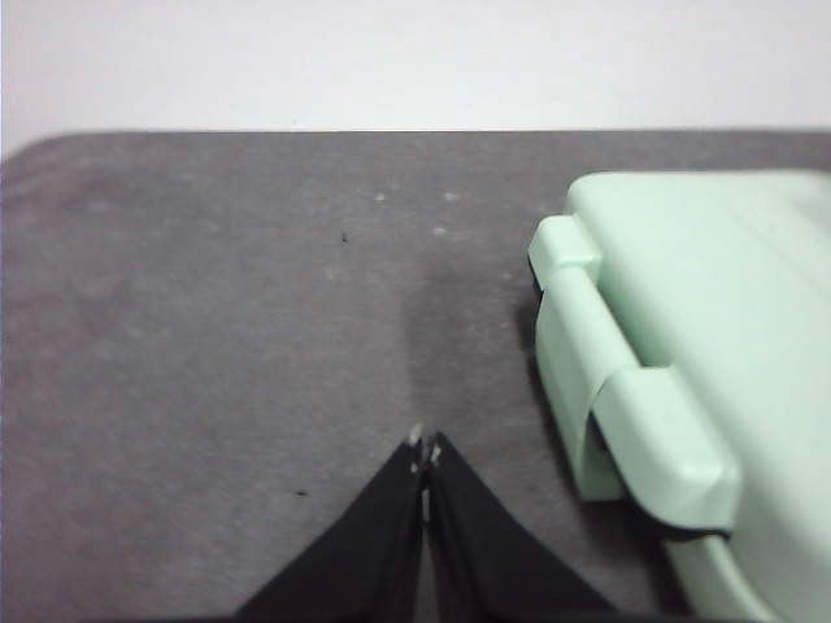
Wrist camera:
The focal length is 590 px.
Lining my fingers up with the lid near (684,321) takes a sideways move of 9cm to the right.
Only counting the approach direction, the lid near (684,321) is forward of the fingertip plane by 9cm.
